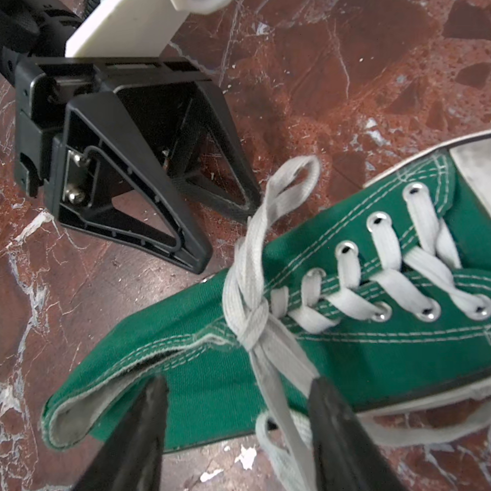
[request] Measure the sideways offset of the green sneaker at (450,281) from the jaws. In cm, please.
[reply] right 8.1 centimetres
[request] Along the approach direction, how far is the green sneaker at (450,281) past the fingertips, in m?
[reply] 0.036 metres
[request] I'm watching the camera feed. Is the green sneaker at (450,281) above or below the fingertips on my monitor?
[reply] above
